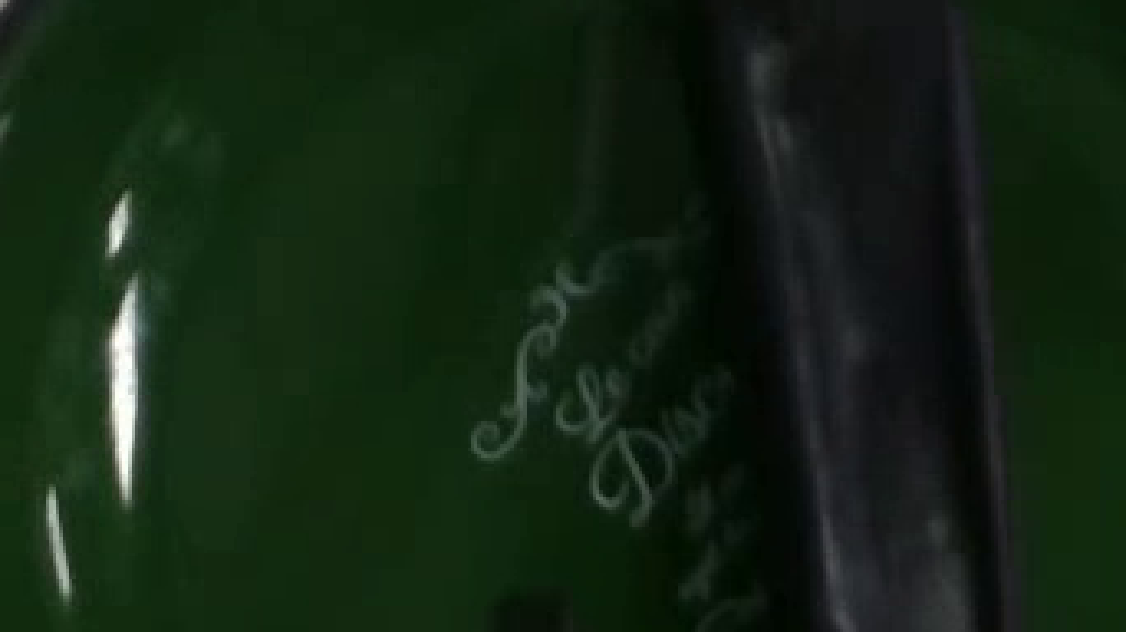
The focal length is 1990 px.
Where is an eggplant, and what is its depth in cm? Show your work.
Position in the image: (860, 353)
Edges: (784, 416), (994, 392)
Size in pixels = sqrt((994 - 784)^2 + (416 - 392)^2) = 211 px
Real size: about 2.9 cm
Distance from the camera = focal length * real size / size in pixels = 1990 * 2.9 / 211 = 27.4 cm
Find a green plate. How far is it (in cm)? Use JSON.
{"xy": [222, 327], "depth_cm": 30.2}
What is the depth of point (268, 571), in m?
0.29
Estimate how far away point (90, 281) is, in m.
0.30
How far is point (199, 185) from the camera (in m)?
0.30
